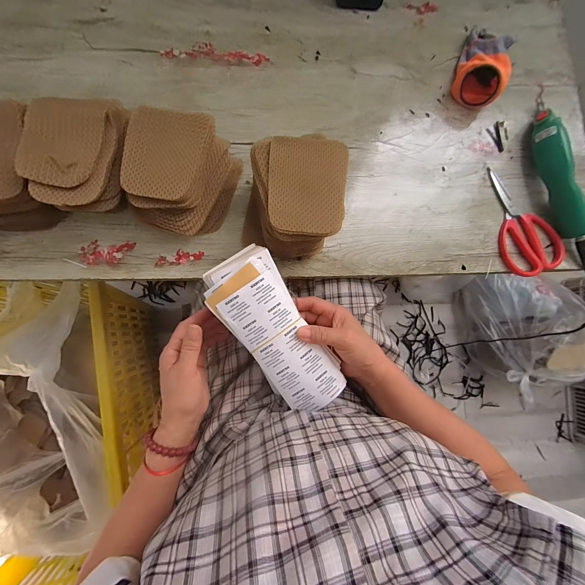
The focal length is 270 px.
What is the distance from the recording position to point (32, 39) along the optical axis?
417mm

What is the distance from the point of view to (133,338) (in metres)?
0.665

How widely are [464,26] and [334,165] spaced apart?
456 millimetres

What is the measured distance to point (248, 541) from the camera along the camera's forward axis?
0.173m

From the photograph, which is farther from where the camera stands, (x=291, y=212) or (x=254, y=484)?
(x=291, y=212)

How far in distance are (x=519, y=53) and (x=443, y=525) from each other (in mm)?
749

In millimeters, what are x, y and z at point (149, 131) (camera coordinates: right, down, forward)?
(-177, -199, 331)

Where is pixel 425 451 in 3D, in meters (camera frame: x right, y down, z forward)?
(0.126, 0.151, 0.253)

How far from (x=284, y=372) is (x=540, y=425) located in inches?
45.41

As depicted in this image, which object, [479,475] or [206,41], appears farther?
[206,41]

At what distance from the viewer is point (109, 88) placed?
415 millimetres

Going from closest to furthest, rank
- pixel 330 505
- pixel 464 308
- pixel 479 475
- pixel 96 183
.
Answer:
pixel 330 505 < pixel 479 475 < pixel 96 183 < pixel 464 308

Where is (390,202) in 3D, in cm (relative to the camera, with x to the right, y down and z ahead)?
(15.8, -14.6, 43.1)

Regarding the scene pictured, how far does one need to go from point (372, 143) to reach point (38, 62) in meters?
0.537

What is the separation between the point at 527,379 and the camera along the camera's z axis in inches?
30.13

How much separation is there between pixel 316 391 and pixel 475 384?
0.894 meters

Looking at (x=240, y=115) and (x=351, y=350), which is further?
(x=240, y=115)

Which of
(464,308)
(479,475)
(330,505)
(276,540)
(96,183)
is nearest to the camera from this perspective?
(276,540)

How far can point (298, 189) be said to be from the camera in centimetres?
31.9

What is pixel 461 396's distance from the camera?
3.060ft

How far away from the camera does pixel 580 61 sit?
2.812 feet

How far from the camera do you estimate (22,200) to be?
0.328 m

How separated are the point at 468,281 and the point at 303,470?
0.906m
